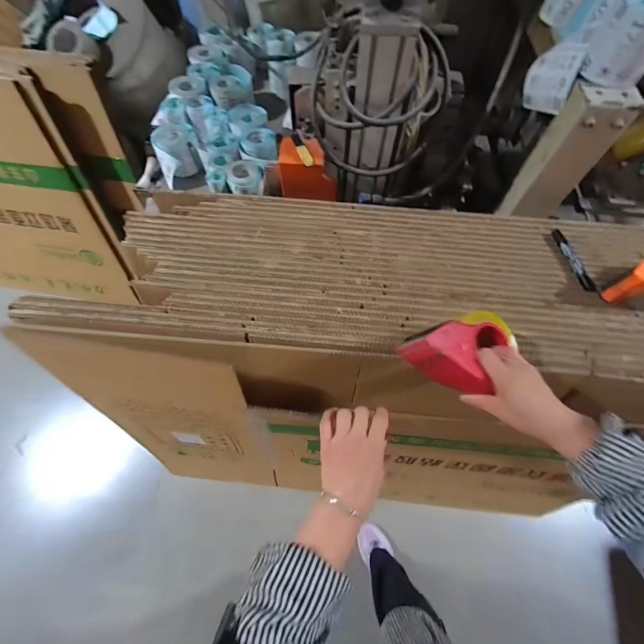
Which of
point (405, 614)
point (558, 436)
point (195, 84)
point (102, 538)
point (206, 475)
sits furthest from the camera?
point (102, 538)

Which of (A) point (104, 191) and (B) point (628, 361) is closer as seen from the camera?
(B) point (628, 361)

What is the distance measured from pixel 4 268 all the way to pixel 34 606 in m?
1.476

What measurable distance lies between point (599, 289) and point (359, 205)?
1.499 ft

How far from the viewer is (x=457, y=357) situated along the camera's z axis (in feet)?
1.348

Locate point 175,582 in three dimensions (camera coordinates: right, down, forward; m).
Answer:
(-0.740, 1.322, 1.606)

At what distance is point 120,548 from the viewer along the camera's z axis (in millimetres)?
1561

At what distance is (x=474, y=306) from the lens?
549 mm

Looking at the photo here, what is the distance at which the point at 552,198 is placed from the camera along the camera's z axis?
586 mm

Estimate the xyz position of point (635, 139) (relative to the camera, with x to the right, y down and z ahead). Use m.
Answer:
(0.661, -0.385, 0.669)

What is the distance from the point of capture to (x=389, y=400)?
0.718m

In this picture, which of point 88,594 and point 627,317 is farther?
point 88,594

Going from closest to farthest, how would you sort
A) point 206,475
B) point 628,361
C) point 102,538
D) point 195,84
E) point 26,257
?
point 628,361 → point 195,84 → point 206,475 → point 26,257 → point 102,538

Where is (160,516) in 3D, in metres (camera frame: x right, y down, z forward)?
(-0.854, 1.030, 1.676)

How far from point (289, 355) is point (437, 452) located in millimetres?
558

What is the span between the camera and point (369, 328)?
540 millimetres

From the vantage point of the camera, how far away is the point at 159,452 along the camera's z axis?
102.6 cm

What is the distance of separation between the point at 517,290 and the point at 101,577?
2090 mm

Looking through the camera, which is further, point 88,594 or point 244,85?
point 88,594

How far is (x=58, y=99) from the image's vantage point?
2.963 feet

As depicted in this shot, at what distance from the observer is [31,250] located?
1389 mm

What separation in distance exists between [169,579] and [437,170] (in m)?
2.127

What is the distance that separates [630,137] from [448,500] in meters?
1.105
